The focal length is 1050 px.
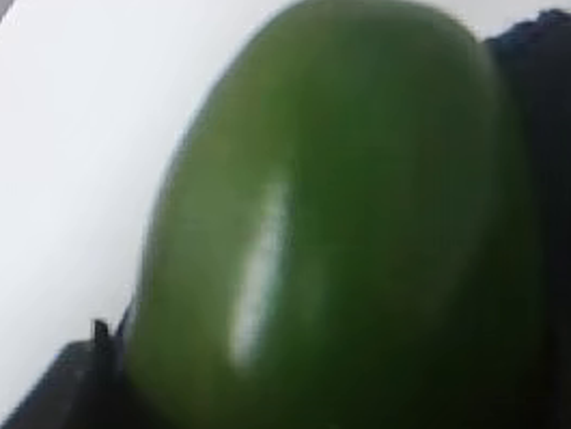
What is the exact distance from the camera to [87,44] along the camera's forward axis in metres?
0.605

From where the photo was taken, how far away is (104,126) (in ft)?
1.863

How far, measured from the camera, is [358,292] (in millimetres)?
92

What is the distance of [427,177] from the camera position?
93 mm

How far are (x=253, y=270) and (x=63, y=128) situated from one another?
52.0cm

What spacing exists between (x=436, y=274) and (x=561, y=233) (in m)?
0.049

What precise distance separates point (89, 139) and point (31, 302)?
9.2 cm

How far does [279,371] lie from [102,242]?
0.453 metres

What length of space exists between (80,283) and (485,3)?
0.831 ft

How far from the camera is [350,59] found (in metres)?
0.096

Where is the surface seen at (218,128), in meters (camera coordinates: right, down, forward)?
(-0.006, -0.008, 0.099)

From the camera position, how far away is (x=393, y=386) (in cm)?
9.3

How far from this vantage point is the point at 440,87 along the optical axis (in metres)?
0.096

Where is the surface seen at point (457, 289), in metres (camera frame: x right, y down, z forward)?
(0.015, 0.007, 0.094)

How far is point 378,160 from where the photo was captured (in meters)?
0.092

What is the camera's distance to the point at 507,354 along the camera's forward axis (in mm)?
99

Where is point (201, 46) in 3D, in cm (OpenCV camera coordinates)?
(-4.2, -8.5, 53.1)
